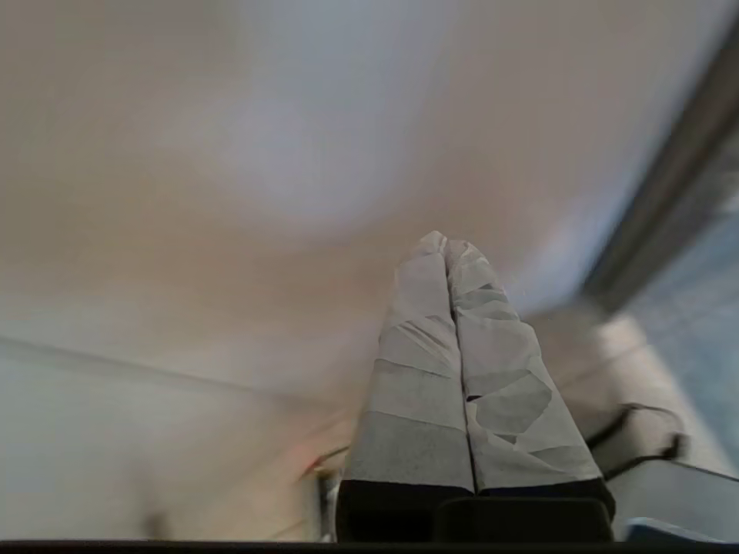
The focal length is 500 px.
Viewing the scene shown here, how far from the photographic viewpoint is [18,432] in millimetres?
419

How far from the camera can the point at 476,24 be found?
0.250 m

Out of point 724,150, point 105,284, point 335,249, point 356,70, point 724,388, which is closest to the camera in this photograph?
point 356,70

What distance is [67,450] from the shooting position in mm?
499

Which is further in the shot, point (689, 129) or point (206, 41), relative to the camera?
point (689, 129)

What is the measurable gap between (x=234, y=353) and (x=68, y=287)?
20.8cm

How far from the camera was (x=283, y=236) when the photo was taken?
0.344m

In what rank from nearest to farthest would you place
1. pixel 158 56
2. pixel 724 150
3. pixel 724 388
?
pixel 158 56
pixel 724 150
pixel 724 388

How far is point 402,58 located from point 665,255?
54.5 centimetres

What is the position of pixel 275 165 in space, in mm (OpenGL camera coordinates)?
(-51, 61, -276)

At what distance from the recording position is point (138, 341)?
38.1cm

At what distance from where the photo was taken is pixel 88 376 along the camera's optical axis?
1.298 feet

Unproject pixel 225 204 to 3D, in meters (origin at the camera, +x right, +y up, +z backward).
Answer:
(-0.080, 0.041, -0.287)

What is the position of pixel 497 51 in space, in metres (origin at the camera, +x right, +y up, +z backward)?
(0.071, 0.126, -0.275)

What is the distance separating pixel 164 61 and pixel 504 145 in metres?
0.249

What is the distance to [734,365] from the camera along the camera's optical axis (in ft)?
3.280

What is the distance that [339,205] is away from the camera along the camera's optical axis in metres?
0.339

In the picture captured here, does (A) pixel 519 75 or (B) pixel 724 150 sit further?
(B) pixel 724 150

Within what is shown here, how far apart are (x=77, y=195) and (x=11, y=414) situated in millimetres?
249

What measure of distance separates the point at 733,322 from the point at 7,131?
1242 mm

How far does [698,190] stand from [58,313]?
63.6 cm

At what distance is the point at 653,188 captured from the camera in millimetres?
623

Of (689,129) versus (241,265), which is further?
(689,129)
